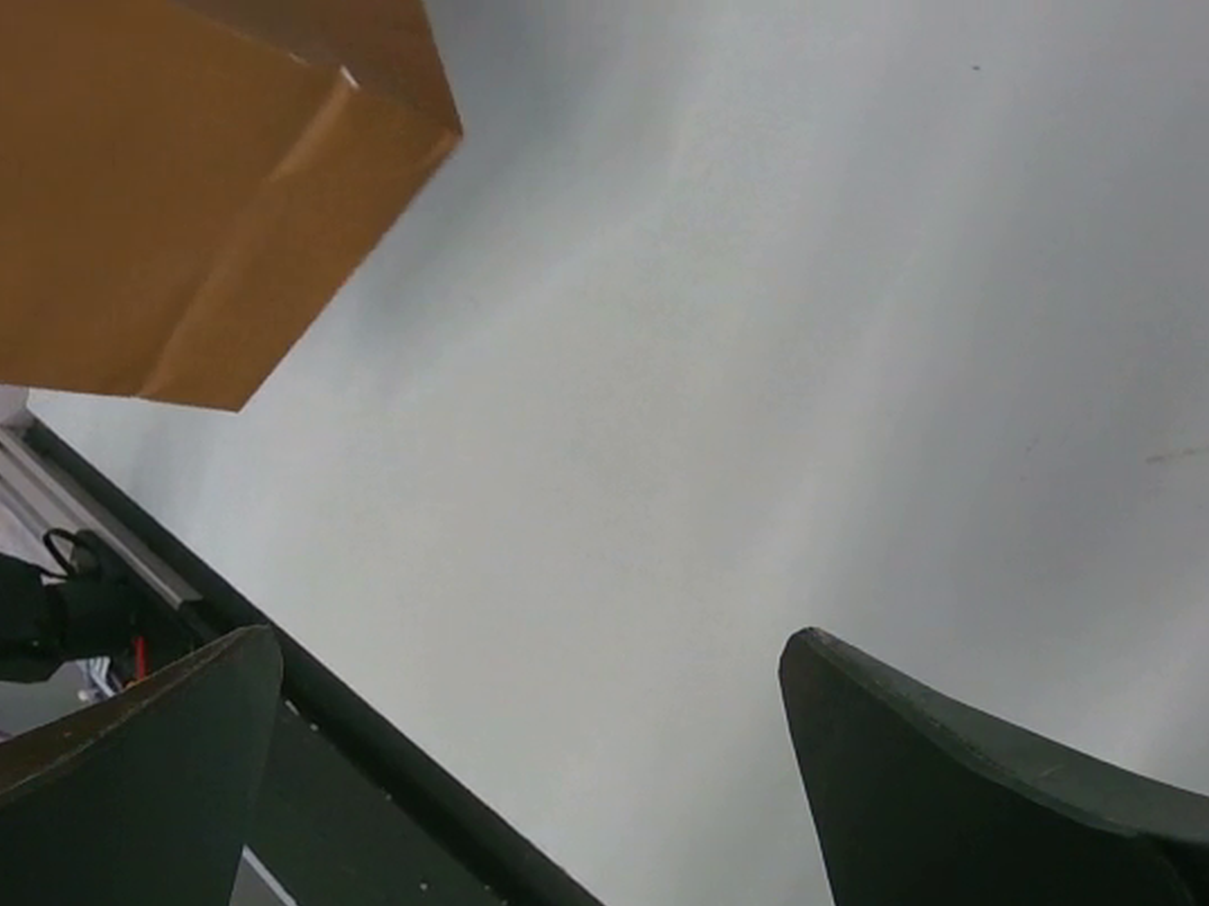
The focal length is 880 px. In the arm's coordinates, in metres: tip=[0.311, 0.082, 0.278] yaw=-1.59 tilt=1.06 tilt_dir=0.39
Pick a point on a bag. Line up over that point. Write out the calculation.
Bag: at (100, 178)
Where the gripper would land: (908, 602)
Offset right in the picture ≈ -0.204 m
Offset up in the picture ≈ 0.148 m
Picture right, in the arm's axes = (cos(yaw), sin(yaw)) = (cos(-1.59), sin(-1.59)) = (-0.019, -1.000)
Picture up, in the arm's axes = (-sin(yaw), cos(yaw)) = (1.000, -0.019)
Move = offset right * picture right + offset up * picture up = -0.204 * (-0.019, -1.000) + 0.148 * (1.000, -0.019) = (0.152, 0.201) m
Goal = tip + move = (0.311, 0.082) + (0.152, 0.201) = (0.463, 0.283) m
Length of the move = sqrt(0.152^2 + 0.201^2) = 0.252 m
Lined up before moving (within 0.02 m)? 0.252 >= 0.02, so no
